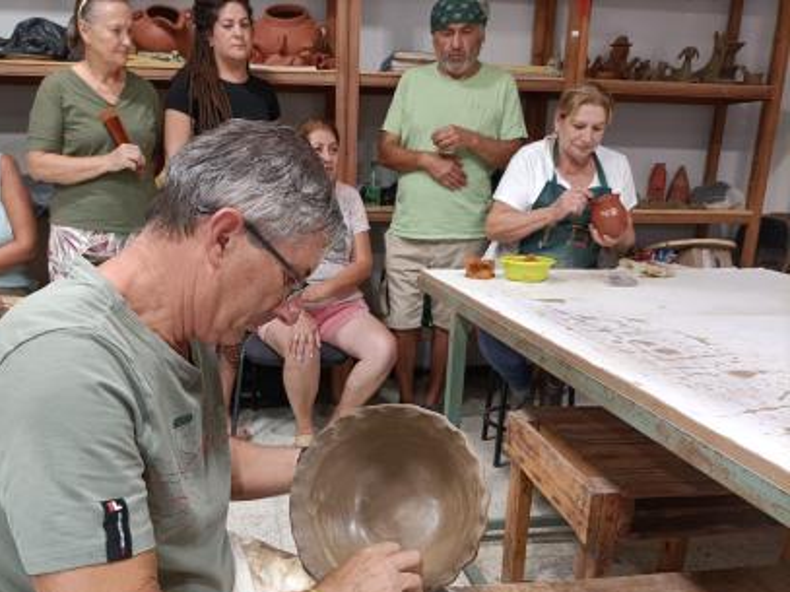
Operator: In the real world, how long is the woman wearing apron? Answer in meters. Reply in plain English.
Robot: 1.06 metres or so.
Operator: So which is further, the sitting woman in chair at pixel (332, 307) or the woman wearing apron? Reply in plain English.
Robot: The sitting woman in chair, by depth.
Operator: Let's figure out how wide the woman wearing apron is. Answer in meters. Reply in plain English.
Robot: Close to 0.45 metres.
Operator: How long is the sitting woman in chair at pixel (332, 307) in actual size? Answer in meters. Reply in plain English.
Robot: Around 1.12 metres, longest side.
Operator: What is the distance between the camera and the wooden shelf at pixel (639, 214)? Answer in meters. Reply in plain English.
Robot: It's roughly 4.81 metres from the lens.
